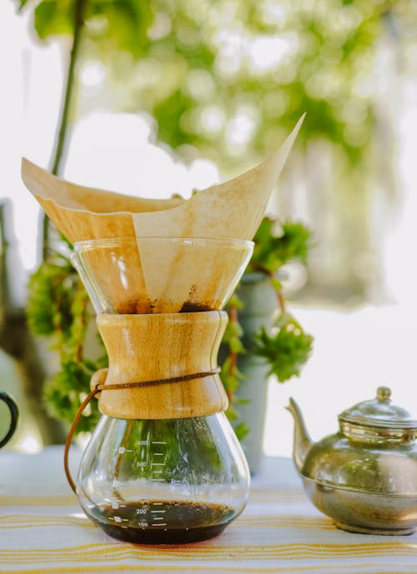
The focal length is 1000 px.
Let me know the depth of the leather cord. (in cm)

70.1 cm

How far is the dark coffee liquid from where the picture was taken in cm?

68.9 cm

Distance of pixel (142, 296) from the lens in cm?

70.0 cm

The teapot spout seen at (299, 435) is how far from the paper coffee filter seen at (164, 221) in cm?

22.7 cm

